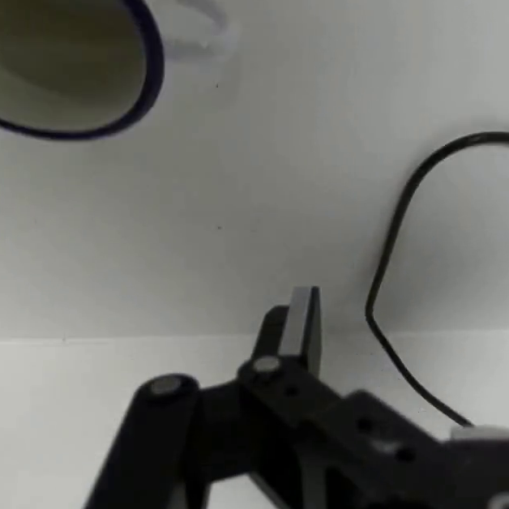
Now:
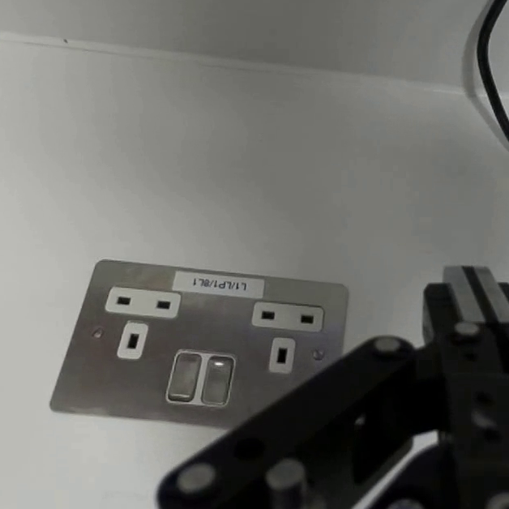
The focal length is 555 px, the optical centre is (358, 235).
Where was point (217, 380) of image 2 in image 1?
out of view
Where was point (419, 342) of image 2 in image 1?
out of view
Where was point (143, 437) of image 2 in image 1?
out of view
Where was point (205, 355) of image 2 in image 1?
out of view
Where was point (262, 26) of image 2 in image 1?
[208, 317]
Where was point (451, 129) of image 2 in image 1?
[360, 368]
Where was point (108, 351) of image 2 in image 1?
out of view
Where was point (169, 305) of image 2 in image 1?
out of view
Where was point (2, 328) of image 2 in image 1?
out of view
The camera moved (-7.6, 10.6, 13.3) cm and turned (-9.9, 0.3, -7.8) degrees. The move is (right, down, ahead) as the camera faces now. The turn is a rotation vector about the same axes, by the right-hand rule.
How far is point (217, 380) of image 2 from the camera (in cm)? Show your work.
Same point in image 1: out of view, so can't triangulate
Depth by eye: about 29.4 cm
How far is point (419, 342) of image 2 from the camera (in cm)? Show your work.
Same point in image 1: out of view, so can't triangulate
Depth by eye: about 31.4 cm
